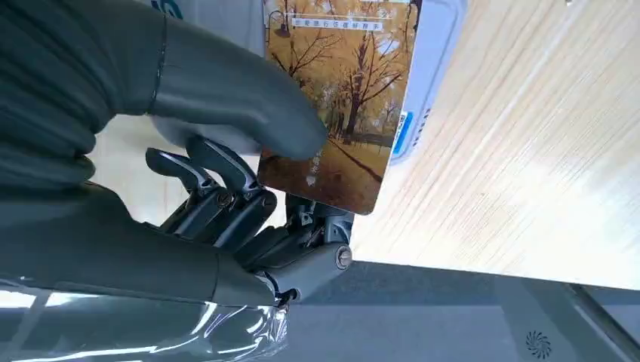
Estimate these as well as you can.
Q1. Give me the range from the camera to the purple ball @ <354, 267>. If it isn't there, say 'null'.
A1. null

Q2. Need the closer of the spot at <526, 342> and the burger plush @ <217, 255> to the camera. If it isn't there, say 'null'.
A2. null

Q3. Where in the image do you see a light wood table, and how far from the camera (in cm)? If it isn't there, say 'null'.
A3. <528, 151>, 24.4 centimeters

